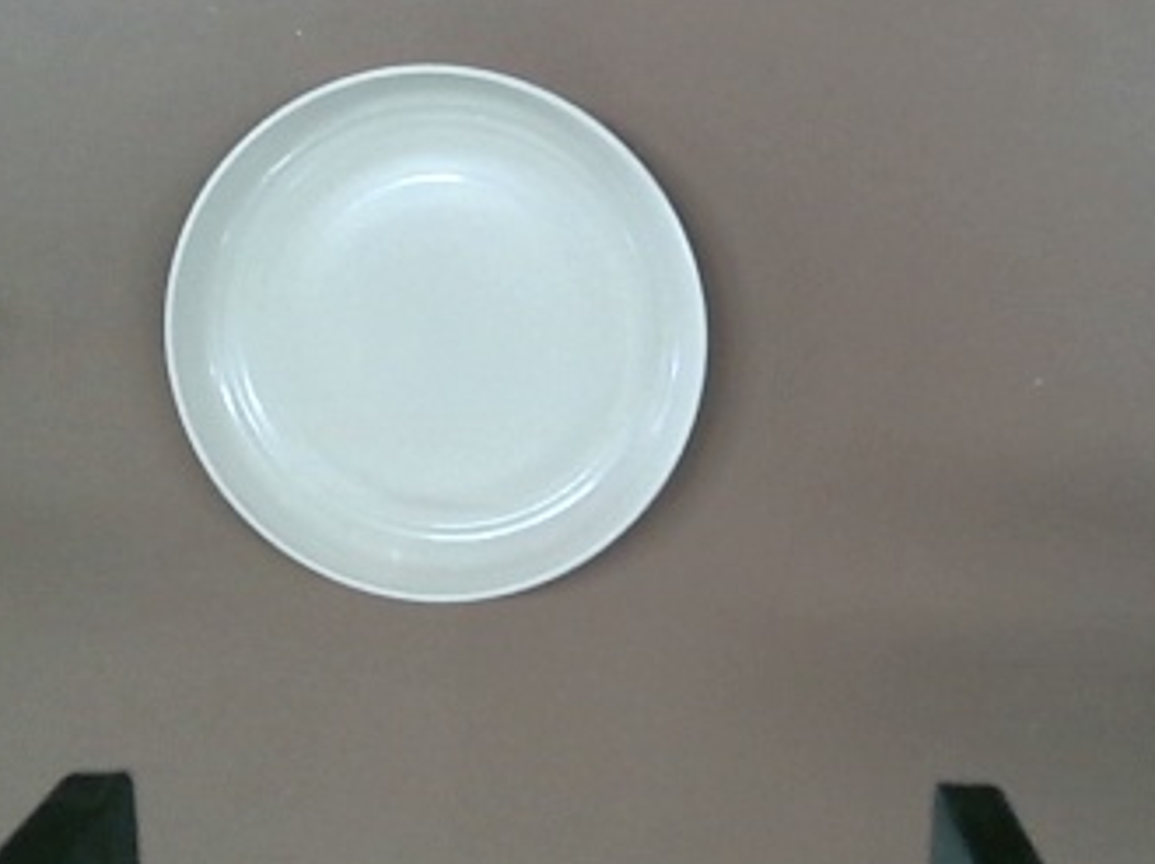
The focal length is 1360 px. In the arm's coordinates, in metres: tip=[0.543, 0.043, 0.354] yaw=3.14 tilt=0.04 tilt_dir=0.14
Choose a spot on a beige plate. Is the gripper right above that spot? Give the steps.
Beige plate: at (435, 334)
Where the gripper would land: (631, 368)
Error right in the picture ≈ -0.074 m
Error up in the picture ≈ 0.013 m
Picture right, in the arm's axes = (cos(yaw), sin(yaw)) = (cos(3.14), sin(3.14)) = (-1.000, 0.002)
Picture up, in the arm's axes = (-sin(yaw), cos(yaw)) = (-0.002, -1.000)
Move = error right * picture right + error up * picture up = -0.074 * (-1.000, 0.002) + 0.013 * (-0.002, -1.000) = (0.074, -0.013) m
New position = tip + move = (0.543, 0.043) + (0.074, -0.013) = (0.617, 0.030) m
Length of the move = sqrt(0.074^2 + (-0.013)^2) = 0.075 m
Lined up (within 0.02 m)? 0.075 >= 0.02, so no
